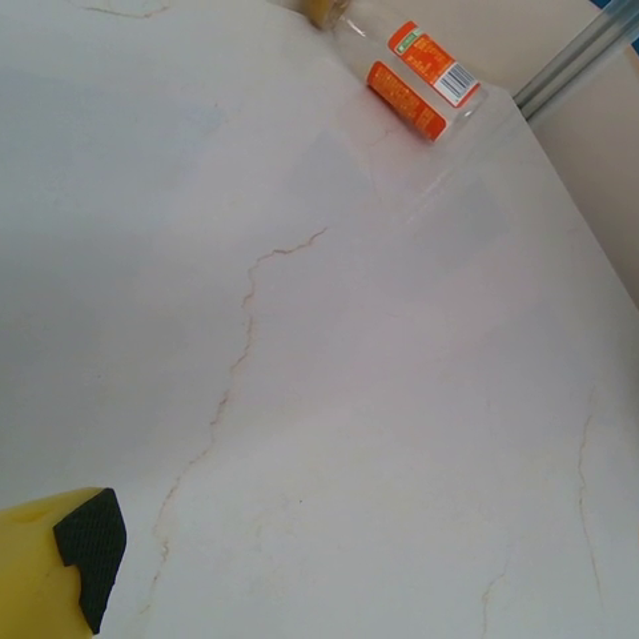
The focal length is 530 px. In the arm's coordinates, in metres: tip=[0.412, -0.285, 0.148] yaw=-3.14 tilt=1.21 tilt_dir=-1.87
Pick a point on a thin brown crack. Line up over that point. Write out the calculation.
Thin brown crack: pixel (160, 529)
Going straight down, the gripper lands at: (151, 609)
Offset right in the picture ≈ -0.004 m
Offset up in the picture ≈ 0.025 m
Picture right, in the arm's axes = (cos(yaw), sin(yaw)) = (cos(-3.14), sin(-3.14)) = (-1.000, -0.002)
Picture up, in the arm's axes = (-sin(yaw), cos(yaw)) = (0.002, -1.000)
Move = offset right × picture right + offset up × picture up = -0.004 × (-1.000, -0.002) + 0.025 × (0.002, -1.000) = (0.004, -0.025) m
Target = tip + move = (0.412, -0.285) + (0.004, -0.025) = (0.416, -0.310) m
Distance to move = √(0.004² + (-0.025)²) = 0.025 m
Lined up to begin with (within 0.02 m)? 0.025 ≥ 0.02, so no
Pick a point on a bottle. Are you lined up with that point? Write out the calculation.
Bottle: pixel (385, 47)
Going straight down, the gripper lands at: (151, 609)
Offset right in the picture ≈ 0.065 m
Offset up in the picture ≈ 0.385 m
Picture right, in the arm's axes = (cos(yaw), sin(yaw)) = (cos(-3.14), sin(-3.14)) = (-1.000, -0.002)
Picture up, in the arm's axes = (-sin(yaw), cos(yaw)) = (0.002, -1.000)
Move = offset right × picture right + offset up × picture up = 0.065 × (-1.000, -0.002) + 0.385 × (0.002, -1.000) = (-0.064, -0.385) m
Target = tip + move = (0.412, -0.285) + (-0.064, -0.385) = (0.348, -0.670) m
Distance to move = √((-0.064)² + (-0.385)²) = 0.390 m
Lined up (within 0.02 m)? 0.390 ≥ 0.02, so no
